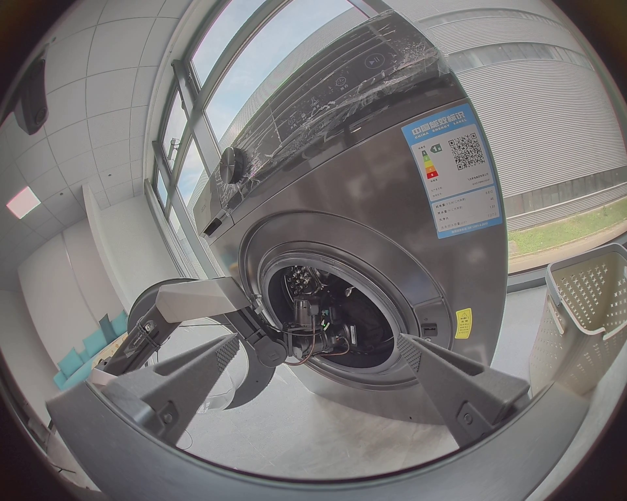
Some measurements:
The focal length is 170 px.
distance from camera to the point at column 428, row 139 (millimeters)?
Estimated at 110 millimeters.
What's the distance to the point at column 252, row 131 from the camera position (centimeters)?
It's 20.1 centimeters away.
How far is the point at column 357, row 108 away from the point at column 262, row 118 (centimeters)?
13.2 centimeters or so.
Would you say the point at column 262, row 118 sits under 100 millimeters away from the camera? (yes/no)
No.
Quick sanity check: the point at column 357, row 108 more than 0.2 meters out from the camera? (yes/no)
No.
